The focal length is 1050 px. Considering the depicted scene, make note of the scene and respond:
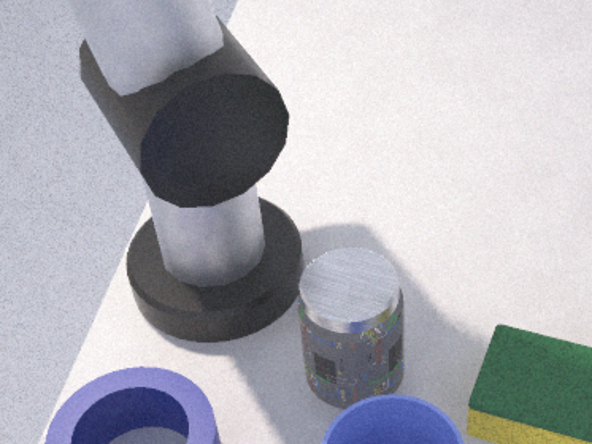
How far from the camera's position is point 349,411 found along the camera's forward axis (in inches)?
24.94

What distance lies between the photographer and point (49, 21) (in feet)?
8.322

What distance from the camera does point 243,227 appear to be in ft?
2.497

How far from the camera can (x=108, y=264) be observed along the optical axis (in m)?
1.967

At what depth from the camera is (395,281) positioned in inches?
27.02

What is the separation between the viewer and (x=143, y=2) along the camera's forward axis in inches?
23.83
